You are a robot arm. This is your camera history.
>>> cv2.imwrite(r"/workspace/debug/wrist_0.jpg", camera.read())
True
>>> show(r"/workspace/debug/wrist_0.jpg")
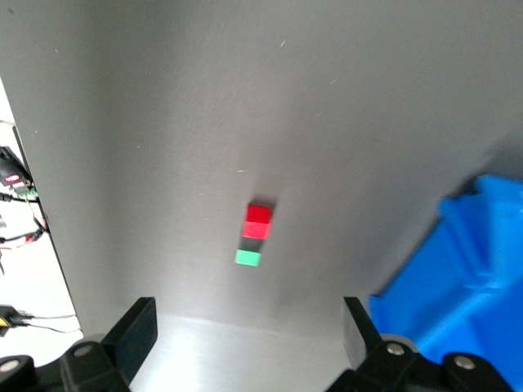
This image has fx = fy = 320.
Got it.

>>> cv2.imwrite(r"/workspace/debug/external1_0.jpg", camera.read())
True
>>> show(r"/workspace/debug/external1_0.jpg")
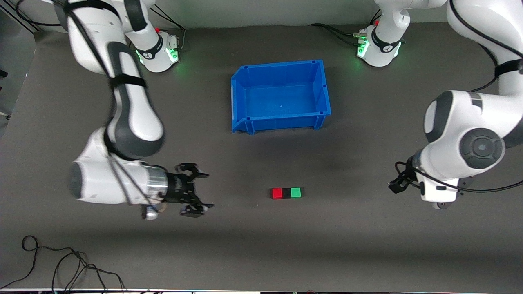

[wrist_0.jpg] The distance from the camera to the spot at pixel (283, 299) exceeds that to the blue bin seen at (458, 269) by twenty-five centimetres.
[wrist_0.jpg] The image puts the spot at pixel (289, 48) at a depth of thirty-three centimetres.
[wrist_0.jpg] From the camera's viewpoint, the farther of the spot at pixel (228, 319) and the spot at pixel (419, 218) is the spot at pixel (228, 319).
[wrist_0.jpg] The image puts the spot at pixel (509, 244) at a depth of thirty-five centimetres.
